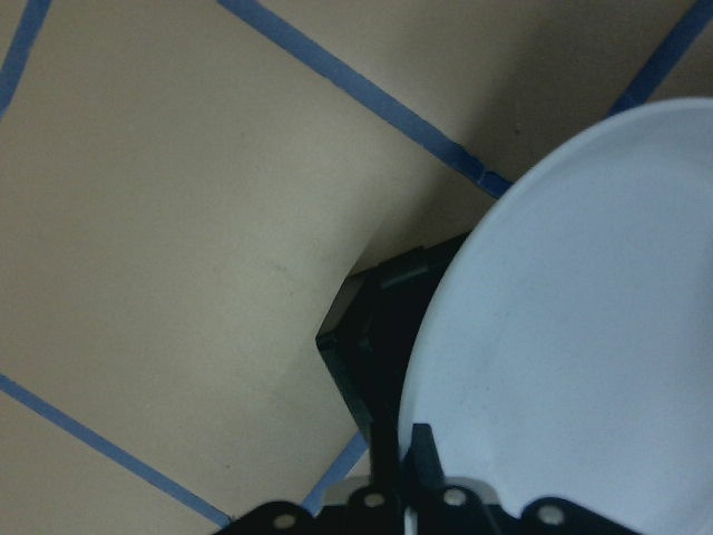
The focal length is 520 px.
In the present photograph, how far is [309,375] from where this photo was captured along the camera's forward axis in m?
0.259

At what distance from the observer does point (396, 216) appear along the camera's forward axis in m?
0.233

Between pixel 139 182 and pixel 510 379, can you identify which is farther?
pixel 139 182

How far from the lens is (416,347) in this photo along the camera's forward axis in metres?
0.173

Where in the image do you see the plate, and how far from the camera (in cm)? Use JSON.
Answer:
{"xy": [579, 334], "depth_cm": 19.6}

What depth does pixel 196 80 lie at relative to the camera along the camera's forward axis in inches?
8.90

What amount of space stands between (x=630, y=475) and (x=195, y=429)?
0.208 meters

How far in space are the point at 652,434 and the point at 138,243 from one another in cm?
24.3

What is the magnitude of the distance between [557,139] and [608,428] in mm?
120

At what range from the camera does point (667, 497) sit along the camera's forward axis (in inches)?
8.33

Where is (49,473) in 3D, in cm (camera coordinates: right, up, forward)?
(-17.6, -11.6, 29.3)

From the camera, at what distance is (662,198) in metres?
0.181

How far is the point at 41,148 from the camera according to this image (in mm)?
242

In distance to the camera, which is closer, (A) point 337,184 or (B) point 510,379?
(B) point 510,379

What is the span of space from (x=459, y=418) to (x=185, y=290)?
14.5cm

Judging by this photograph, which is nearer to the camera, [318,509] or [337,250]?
[337,250]

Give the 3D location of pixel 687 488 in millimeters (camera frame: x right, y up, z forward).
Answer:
(136, -91, 212)

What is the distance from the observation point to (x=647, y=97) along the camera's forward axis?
20.9 cm
